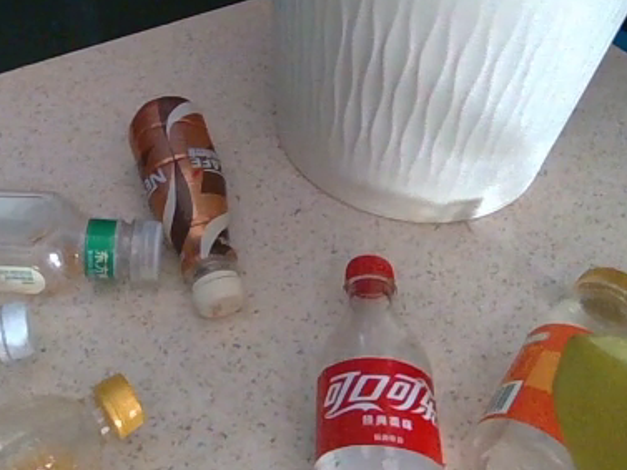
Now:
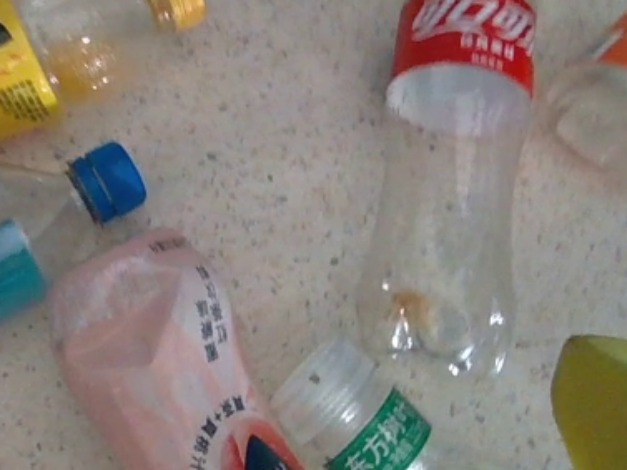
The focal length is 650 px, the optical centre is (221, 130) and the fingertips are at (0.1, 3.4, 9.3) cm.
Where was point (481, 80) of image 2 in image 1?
[389, 454]
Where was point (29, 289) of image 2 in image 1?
out of view
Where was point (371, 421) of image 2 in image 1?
out of view
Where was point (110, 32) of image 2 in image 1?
[59, 456]
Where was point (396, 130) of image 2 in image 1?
out of view
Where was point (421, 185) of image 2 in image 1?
out of view
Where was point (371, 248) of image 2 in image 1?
out of view
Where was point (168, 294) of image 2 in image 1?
out of view
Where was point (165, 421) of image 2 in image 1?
out of view
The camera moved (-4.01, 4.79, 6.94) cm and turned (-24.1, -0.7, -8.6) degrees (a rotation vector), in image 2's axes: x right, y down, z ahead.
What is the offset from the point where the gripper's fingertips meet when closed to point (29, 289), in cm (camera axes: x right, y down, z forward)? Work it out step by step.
In image 1: out of view, so can't triangulate
Estimated depth ≈ 24.3 cm
Right of the camera = (x - centre x) · depth / focal length = (29 - 221) · 24.3 / 650 = -7.2 cm
Down from the camera = (y - centre y) · depth / focal length = (289 - 130) · 24.3 / 650 = 5.9 cm
Offset = (right, down, depth) - fingertips = (-7.2, 5.9, 24.3) - (0.1, 3.4, 9.3) = (-7.3, 2.5, 15.0) cm
Between the fingers? no
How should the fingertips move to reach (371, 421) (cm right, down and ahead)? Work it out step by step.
In image 1: out of view, so can't triangulate
Estimated depth ≈ 22.5 cm
Right of the camera ≈ 5.3 cm
Down from the camera ≈ 10.2 cm
Offset = (right, down, depth) - fingertips = (5.3, 10.2, 22.5) - (0.1, 3.4, 9.3) = (5.2, 6.8, 13.2) cm
Between the fingers? no
